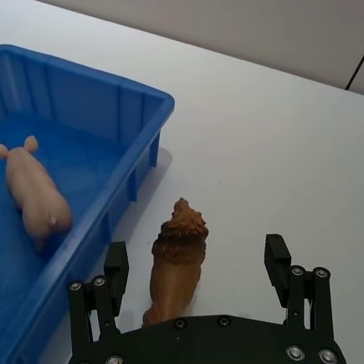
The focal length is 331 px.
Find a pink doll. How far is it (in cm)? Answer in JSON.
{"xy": [33, 192], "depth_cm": 21.9}
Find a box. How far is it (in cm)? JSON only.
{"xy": [89, 79], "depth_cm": 29.5}
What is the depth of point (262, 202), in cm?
31.5
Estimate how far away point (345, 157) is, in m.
0.382
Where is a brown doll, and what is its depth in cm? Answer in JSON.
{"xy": [178, 264], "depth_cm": 19.7}
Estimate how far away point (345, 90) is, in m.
0.495
